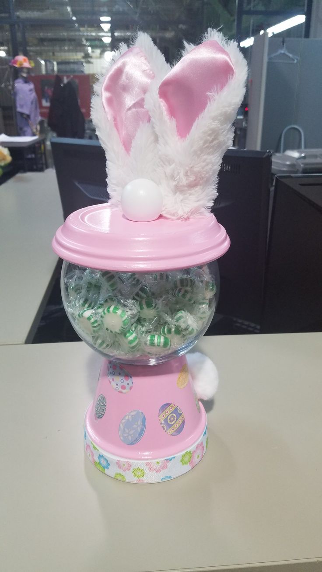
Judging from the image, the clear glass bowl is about five inches long.
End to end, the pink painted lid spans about six inches.
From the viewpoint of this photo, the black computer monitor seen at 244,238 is thirty-four inches away.
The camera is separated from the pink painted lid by seventeen inches.
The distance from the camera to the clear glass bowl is eighteen inches.
